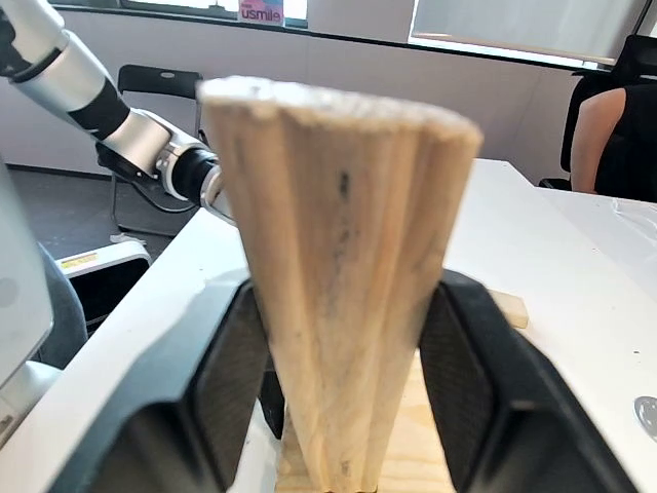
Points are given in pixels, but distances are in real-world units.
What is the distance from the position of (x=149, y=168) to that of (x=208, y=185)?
0.074 metres

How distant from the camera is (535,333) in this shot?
0.340 metres

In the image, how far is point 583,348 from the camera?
32.6 cm

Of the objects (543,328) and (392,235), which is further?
(543,328)

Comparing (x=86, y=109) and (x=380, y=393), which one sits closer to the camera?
(x=380, y=393)

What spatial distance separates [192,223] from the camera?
18.65 inches

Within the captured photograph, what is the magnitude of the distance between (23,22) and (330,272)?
1.079ft

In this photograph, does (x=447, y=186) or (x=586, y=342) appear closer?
(x=447, y=186)

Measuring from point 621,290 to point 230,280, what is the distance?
1.715 ft

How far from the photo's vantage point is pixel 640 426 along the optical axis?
0.260m

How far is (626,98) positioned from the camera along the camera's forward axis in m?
0.851

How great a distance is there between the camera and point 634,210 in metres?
0.616

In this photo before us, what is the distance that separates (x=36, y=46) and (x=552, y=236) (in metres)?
0.657

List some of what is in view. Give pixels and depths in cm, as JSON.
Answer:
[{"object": "leg", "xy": [344, 278], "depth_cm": 6.8}]

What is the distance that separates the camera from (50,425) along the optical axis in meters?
0.239

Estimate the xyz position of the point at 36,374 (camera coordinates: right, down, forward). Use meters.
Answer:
(-0.258, 0.098, 0.269)

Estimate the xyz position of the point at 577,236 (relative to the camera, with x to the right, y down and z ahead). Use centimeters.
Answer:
(40.0, -4.1, 51.0)

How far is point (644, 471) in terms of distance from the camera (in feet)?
0.757
